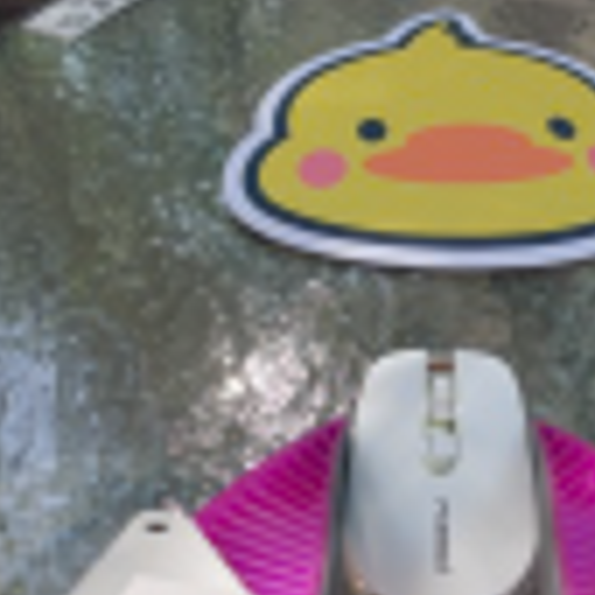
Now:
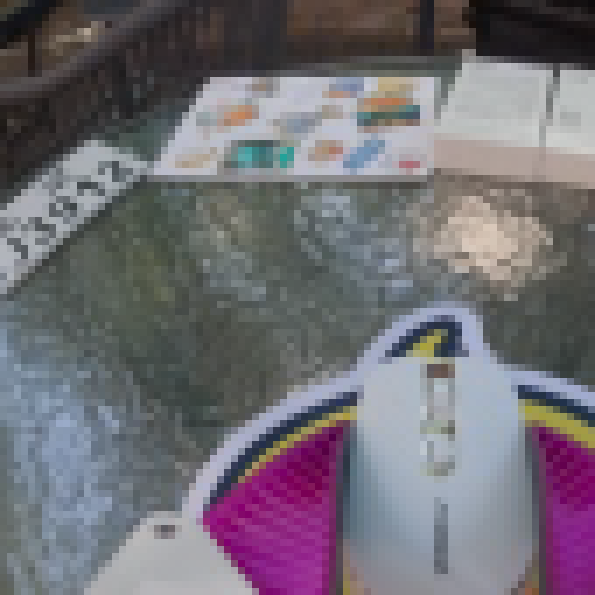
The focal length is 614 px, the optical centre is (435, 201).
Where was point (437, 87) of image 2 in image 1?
out of view
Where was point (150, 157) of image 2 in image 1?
out of view
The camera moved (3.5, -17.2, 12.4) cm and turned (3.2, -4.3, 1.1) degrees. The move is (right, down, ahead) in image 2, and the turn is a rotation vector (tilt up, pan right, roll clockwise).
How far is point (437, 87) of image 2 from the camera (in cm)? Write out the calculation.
In image 1: out of view, so can't triangulate
Estimated depth ≈ 51.5 cm
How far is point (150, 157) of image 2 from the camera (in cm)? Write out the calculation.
In image 1: out of view, so can't triangulate
Estimated depth ≈ 44.4 cm
